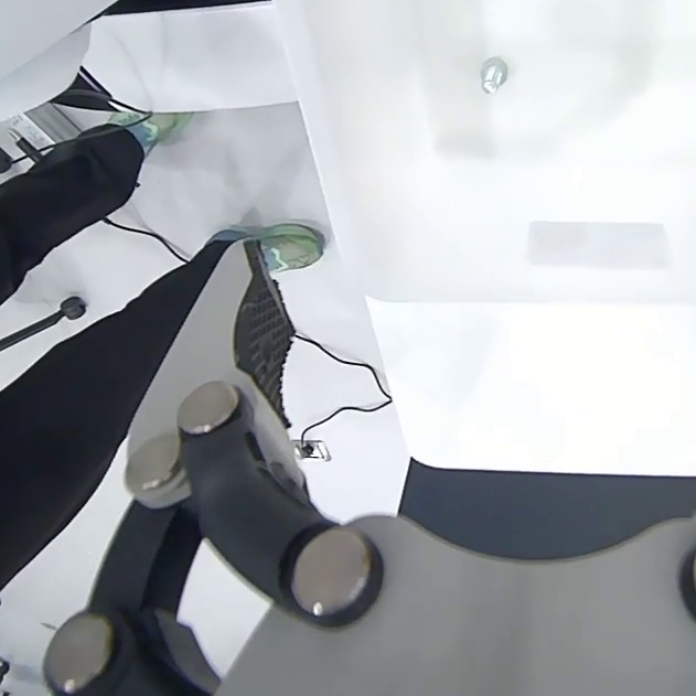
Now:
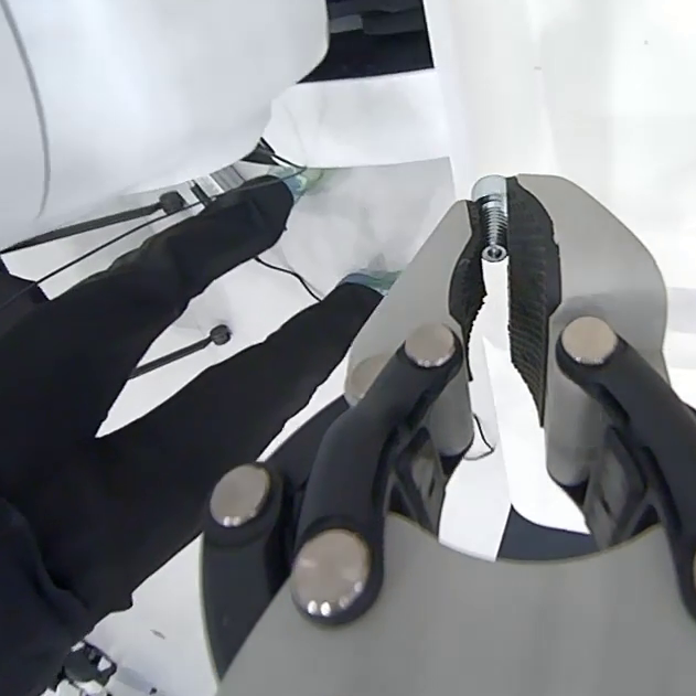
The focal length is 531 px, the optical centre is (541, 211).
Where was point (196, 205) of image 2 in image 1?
[24, 161]
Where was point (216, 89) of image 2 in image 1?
[1, 8]
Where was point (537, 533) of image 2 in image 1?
[439, 479]
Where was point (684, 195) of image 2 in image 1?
[565, 126]
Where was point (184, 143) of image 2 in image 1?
out of view
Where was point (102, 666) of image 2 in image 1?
out of view
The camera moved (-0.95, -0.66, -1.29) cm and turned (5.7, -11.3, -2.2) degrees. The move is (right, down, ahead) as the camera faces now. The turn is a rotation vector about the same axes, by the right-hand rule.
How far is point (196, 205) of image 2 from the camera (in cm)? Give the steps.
Same point in image 1: (24, 161)
Lens distortion: too large to triangulate
Depth ≈ 133.0 cm
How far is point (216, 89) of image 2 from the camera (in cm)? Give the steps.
Same point in image 1: (1, 8)
Lens distortion: too large to triangulate
Depth ≈ 26.6 cm
